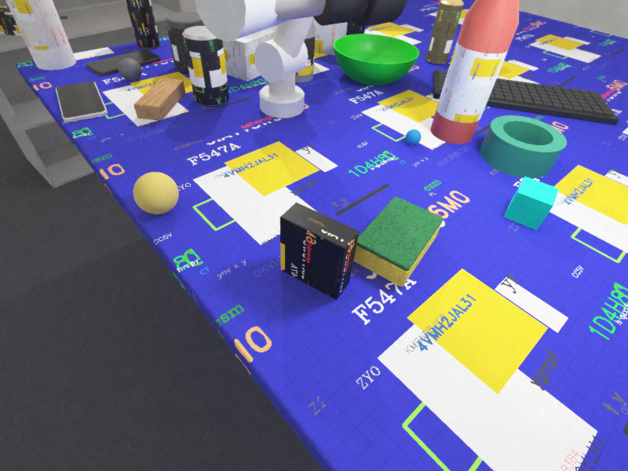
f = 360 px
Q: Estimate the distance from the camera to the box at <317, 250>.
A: 14.1 inches.
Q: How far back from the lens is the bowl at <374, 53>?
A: 33.7 inches.
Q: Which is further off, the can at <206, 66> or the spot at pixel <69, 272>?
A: The spot at pixel <69, 272>.
